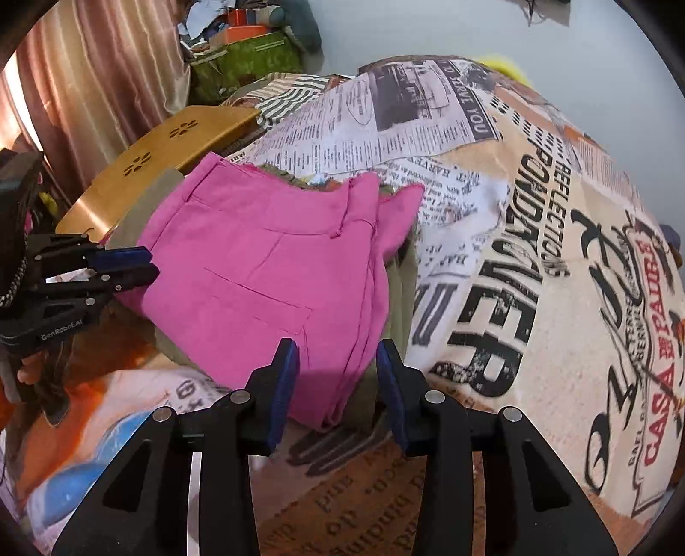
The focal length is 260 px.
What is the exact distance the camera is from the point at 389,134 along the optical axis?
27.5 centimetres

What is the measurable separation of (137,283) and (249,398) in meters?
0.155

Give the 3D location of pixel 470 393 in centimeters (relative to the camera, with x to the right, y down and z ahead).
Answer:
(6.1, 5.0, 10.1)

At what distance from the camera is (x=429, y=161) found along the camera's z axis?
9.95 inches

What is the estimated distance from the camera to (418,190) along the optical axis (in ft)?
0.536

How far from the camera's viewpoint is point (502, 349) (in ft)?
0.348

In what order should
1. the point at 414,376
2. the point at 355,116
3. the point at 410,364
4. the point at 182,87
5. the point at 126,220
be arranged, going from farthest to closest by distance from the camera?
the point at 182,87, the point at 355,116, the point at 126,220, the point at 410,364, the point at 414,376

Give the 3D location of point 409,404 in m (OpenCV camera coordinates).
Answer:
(0.024, 0.039, 0.076)

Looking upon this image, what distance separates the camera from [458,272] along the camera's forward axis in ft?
0.512

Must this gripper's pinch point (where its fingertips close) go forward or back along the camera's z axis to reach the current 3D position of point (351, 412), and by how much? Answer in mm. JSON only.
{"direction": "back", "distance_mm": 18}

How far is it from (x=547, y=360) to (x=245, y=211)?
0.727 ft

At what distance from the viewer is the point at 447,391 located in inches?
4.19

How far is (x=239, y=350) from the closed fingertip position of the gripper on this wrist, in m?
0.056

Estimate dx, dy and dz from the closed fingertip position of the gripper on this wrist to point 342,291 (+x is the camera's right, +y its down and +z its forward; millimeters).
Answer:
(3, -32, 6)

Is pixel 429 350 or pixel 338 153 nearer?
pixel 429 350

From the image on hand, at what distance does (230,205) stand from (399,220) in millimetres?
132

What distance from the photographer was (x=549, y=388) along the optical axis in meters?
0.090

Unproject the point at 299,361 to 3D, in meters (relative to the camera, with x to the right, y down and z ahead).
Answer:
(-0.016, 0.036, 0.118)

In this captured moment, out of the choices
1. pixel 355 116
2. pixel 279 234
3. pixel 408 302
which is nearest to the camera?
pixel 408 302

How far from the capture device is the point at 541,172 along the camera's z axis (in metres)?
0.218

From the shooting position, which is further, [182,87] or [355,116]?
[182,87]

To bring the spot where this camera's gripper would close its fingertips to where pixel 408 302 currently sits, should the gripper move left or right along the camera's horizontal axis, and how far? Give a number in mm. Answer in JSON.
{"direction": "right", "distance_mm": 43}

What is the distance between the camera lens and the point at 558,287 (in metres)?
0.124

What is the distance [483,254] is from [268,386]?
0.152m

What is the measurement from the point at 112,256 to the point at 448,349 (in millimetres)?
245

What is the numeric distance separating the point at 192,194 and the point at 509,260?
9.84 inches
